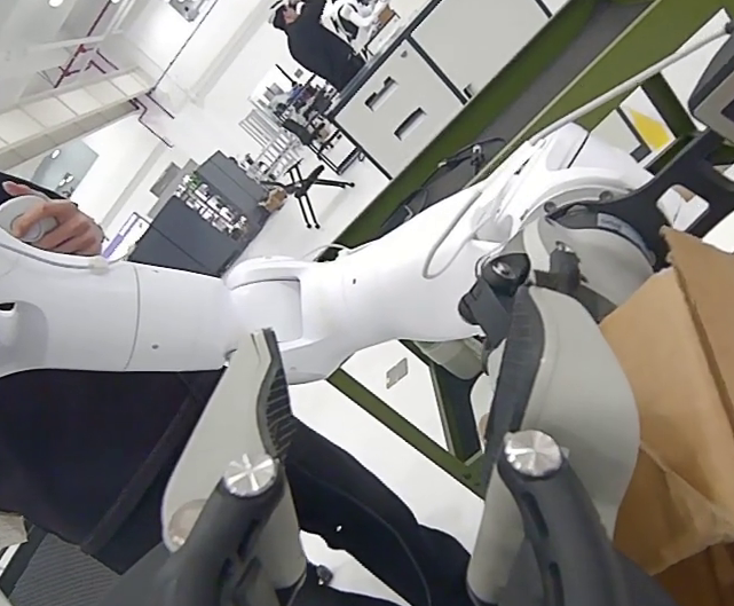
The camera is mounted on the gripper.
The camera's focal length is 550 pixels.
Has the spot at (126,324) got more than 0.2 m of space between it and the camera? yep
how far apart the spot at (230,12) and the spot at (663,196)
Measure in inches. 241.2 in
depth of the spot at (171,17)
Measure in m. 5.676 m
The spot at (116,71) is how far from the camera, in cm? 578.3 cm
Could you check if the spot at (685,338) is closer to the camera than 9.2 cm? nope
